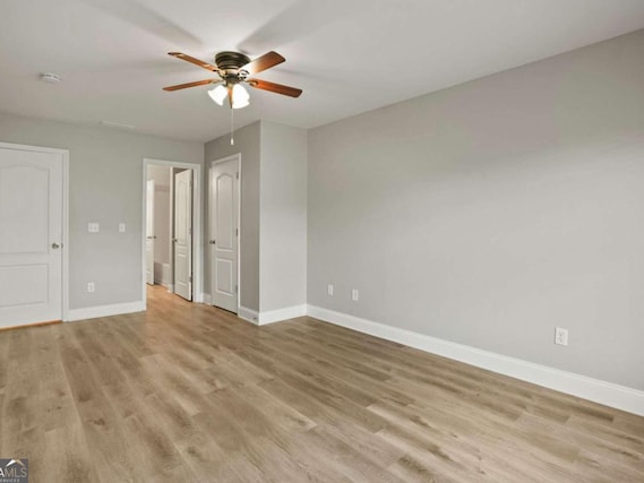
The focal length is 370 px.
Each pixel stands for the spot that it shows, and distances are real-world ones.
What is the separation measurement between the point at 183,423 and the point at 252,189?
3.01 m

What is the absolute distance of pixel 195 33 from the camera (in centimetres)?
248

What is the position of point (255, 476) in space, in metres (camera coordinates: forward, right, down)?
(1.85, -0.33, 1.18)

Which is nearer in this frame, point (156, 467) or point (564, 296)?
point (156, 467)

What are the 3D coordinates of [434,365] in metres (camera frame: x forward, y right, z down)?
(3.32, 1.00, 1.11)

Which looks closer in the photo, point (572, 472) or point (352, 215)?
point (572, 472)

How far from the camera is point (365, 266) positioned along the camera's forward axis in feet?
14.1

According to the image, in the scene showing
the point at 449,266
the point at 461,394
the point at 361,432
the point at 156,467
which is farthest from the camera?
the point at 449,266

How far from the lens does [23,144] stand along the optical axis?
4383 mm

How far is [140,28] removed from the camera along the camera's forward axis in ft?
7.88

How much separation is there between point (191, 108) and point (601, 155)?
12.3ft

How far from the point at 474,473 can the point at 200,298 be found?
479cm

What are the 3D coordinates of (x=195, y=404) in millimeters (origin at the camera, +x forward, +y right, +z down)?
(2569, -881, 1132)

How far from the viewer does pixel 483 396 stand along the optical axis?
274 cm

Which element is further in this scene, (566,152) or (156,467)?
(566,152)

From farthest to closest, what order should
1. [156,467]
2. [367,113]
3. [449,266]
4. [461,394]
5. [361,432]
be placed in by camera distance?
[367,113] > [449,266] > [461,394] > [361,432] > [156,467]

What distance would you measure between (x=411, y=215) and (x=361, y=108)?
1.33m

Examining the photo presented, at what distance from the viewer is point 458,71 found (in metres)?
3.11

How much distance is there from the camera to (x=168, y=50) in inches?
106

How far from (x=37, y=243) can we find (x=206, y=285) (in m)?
2.21

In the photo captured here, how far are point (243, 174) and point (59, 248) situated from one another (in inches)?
97.9

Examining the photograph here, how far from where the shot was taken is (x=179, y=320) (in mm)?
4781

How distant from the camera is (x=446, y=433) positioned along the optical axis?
2255 millimetres
